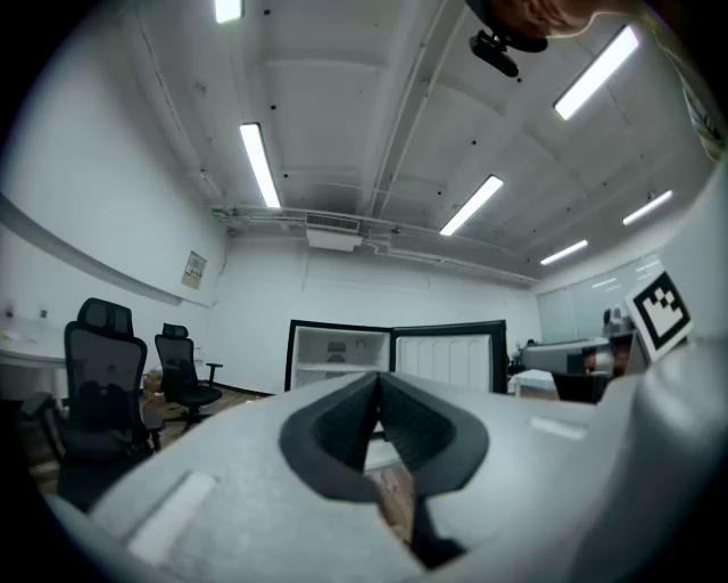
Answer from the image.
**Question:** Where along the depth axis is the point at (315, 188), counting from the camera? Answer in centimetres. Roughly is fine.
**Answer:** 258

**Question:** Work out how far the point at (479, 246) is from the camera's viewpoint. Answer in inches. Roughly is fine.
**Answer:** 148

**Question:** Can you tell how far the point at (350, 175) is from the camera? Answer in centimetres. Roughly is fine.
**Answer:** 234

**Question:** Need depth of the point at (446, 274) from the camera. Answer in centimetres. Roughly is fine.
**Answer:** 373

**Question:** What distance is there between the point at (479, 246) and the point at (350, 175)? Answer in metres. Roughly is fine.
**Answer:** 3.39

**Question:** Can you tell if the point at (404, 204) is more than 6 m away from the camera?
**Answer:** No

